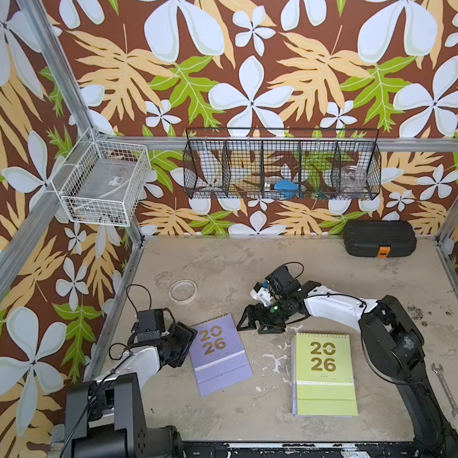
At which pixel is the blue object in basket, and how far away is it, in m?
(285, 188), 0.959 m
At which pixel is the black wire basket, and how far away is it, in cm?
(240, 164), 101.4 cm
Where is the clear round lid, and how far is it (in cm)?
(183, 291), 107.5 cm
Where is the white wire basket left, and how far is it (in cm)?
(102, 184), 86.7 cm
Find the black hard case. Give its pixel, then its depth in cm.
(369, 238), 117.1 cm
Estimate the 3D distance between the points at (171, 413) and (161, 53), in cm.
91.5
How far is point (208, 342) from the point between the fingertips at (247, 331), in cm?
12.1
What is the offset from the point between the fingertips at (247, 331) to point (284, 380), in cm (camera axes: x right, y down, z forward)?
10.8, 12.7, -5.7
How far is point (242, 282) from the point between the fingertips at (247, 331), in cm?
21.5
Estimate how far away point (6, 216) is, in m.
0.650
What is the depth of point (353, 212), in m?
1.190
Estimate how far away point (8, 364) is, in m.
0.659
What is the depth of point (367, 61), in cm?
79.9
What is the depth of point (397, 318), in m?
0.602
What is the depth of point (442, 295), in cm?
107.8
